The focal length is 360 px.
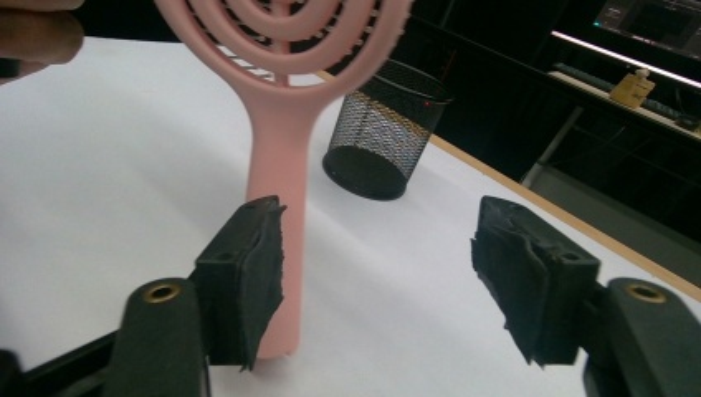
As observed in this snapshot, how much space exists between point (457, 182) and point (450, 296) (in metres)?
0.189

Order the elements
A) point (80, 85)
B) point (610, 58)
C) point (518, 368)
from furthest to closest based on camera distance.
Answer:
point (610, 58) > point (80, 85) > point (518, 368)

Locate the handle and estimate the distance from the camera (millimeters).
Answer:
(278, 166), 145 millimeters

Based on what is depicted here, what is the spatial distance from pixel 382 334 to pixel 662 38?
1.601 metres

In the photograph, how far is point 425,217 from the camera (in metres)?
0.318

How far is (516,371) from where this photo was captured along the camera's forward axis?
8.20 inches

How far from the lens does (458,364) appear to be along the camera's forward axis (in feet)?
0.654

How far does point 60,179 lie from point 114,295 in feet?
0.321

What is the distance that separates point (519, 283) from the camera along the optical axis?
80 mm

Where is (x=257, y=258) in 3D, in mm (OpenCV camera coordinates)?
(-19, 12, 74)

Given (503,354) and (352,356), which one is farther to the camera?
(503,354)

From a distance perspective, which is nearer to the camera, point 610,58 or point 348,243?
point 348,243

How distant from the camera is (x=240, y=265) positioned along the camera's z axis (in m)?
0.065

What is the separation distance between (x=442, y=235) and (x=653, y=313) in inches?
9.75

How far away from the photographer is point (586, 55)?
1349 millimetres

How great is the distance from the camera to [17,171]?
8.18 inches

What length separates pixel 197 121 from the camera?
32.4cm

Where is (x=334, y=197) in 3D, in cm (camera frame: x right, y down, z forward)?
(-1.2, -0.1, 29.7)

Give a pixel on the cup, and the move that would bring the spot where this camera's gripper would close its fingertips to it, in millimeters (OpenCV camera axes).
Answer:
(384,141), offset (19, -52, 174)
